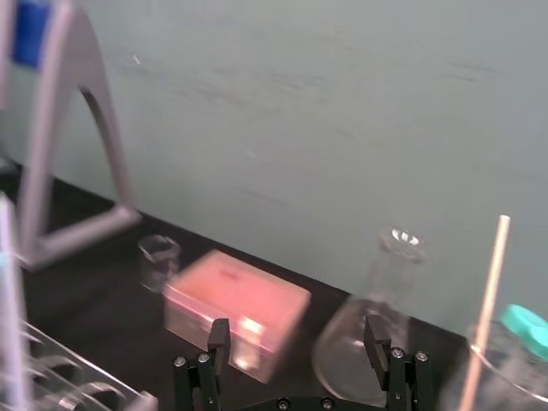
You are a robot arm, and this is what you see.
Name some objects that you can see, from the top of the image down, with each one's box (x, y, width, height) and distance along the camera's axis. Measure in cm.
- gray plastic stand: [18, 0, 122, 269], 33.9 cm
- wooden stick: [459, 215, 51, 196], 25.6 cm
- glass erlenmeyer flask: [313, 229, 111, 177], 31.2 cm
- small glass beaker: [139, 235, 42, 57], 38.6 cm
- pink plastic box: [164, 251, 147, 132], 31.1 cm
- clear bottle with teal cap: [439, 305, 109, 106], 25.0 cm

